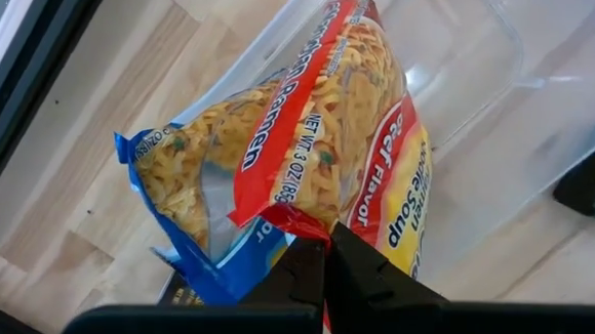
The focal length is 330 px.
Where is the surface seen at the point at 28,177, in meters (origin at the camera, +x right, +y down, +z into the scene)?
(-0.186, 0.007, 0.222)

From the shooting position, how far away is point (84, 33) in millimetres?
196

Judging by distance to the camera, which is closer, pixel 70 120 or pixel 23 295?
pixel 70 120

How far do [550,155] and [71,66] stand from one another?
0.315m

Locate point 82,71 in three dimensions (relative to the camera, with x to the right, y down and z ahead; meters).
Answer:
(-0.133, -0.059, 0.203)

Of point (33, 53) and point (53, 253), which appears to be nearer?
point (33, 53)

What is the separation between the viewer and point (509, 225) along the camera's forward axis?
24.1cm

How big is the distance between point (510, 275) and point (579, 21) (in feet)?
0.579

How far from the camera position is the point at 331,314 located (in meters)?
0.087

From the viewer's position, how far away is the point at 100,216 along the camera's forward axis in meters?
0.232

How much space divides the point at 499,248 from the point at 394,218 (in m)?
0.171

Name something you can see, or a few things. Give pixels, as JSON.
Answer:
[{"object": "noodle pack", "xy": [317, 153]}]

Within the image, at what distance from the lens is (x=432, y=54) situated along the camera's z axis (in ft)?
0.671

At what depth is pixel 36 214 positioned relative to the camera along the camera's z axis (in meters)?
0.230

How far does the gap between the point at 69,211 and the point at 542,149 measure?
32.8cm

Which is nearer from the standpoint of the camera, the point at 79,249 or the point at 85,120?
the point at 85,120

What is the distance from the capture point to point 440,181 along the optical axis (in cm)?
22.9

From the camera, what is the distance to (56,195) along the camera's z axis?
0.743 ft
